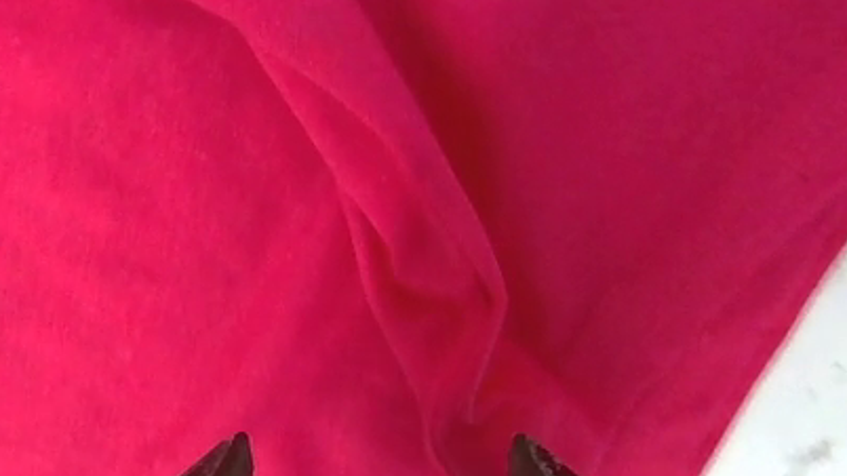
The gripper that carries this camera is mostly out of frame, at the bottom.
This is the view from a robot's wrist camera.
fingertips → the cloth located at x=382, y=159:
2 inches
